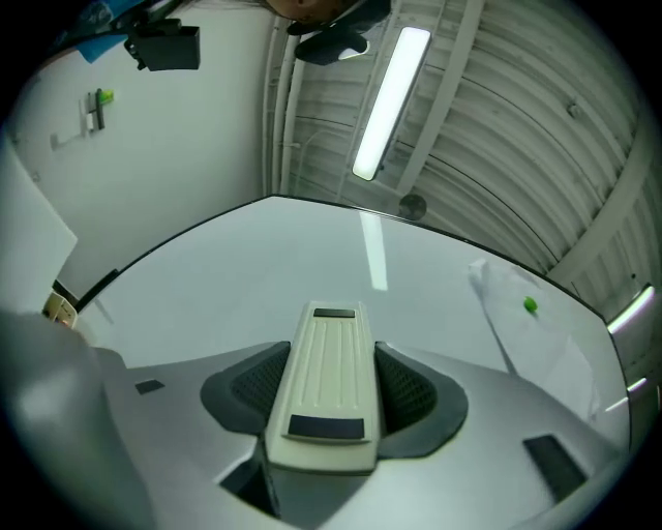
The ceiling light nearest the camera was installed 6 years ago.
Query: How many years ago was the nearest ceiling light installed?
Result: 6 years ago
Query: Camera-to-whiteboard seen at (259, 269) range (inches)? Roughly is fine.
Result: 8
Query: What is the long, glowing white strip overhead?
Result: It is a ceiling light.
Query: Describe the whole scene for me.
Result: A gripper with dark pads holds a cream-coloured, ridged eraser in front of a large, shiny whiteboard. A white sheet hangs on the right side of the board with a small green piece on it. Behind the board are a pale wall and a ribbed ceiling with long, bright lights.
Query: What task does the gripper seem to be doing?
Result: It seems to be wiping a whiteboard with an eraser, or getting ready to.
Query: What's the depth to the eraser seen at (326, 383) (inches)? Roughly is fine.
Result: 3
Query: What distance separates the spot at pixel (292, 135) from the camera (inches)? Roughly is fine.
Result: 50
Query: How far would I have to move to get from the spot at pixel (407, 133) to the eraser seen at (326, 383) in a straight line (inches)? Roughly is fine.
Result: 64
